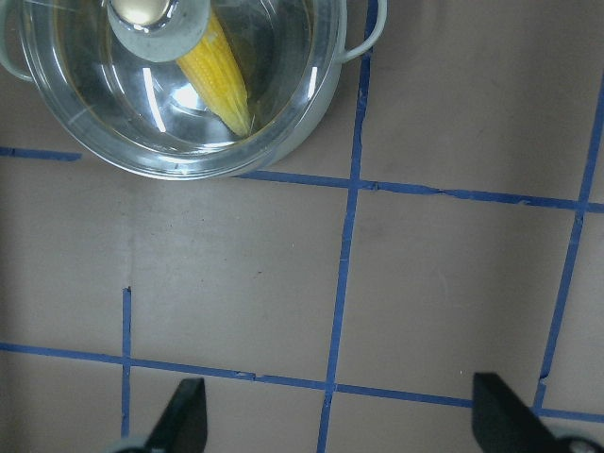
Can you tell if point 122,418 is closer to the camera than point 149,119?
Options: No | Yes
Answer:
No
Can you tell if point 247,65 is closer to the camera than point 366,310?
Options: Yes | No
Answer:
Yes
Give the depth of point 95,372 relative to the camera.
Options: 30.9 centimetres | 53.3 centimetres
Answer:
53.3 centimetres
